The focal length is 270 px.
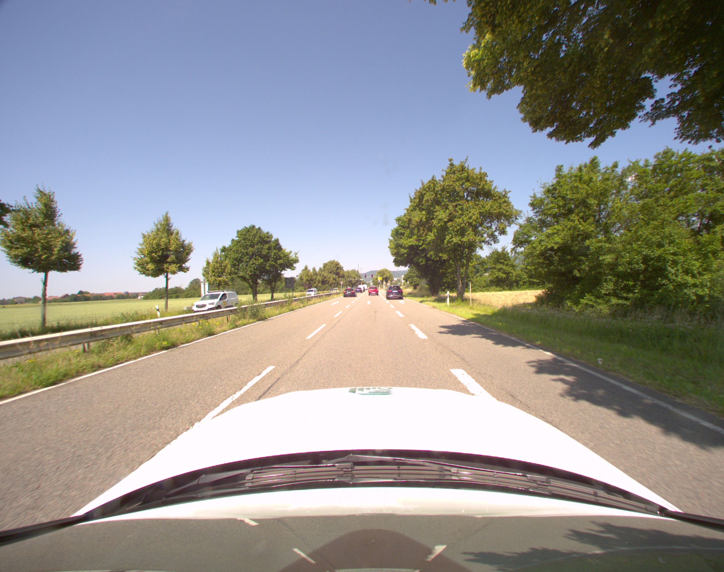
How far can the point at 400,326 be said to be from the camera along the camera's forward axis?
10.3m

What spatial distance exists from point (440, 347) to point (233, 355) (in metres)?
4.99

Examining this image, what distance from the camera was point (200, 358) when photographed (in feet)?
20.0

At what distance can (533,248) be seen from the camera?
22319 millimetres

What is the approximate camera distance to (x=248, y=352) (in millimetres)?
6583

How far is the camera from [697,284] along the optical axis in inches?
462

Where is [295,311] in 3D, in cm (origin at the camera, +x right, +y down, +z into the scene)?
(-476, 175, 1788)

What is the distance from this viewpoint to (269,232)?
5032 cm

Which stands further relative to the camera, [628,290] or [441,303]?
[441,303]

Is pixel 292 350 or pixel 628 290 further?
pixel 628 290

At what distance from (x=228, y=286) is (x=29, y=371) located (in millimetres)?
35431

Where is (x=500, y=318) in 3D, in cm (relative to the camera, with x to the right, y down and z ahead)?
(592, 150, 1205)

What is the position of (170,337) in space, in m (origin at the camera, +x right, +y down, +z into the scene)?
(-5.34, 1.43, 7.35)

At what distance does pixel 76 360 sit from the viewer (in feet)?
17.5

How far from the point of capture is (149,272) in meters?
26.7

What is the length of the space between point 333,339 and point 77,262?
23.3 meters

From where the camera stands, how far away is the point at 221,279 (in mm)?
36407

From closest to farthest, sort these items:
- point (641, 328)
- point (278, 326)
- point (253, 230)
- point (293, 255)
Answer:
point (641, 328)
point (278, 326)
point (253, 230)
point (293, 255)

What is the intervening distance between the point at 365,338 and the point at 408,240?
24.3 meters

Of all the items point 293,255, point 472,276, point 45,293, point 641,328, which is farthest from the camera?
point 472,276

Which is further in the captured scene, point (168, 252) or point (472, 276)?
point (472, 276)

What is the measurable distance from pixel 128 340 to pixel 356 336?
633 cm

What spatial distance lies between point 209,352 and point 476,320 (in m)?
9.50
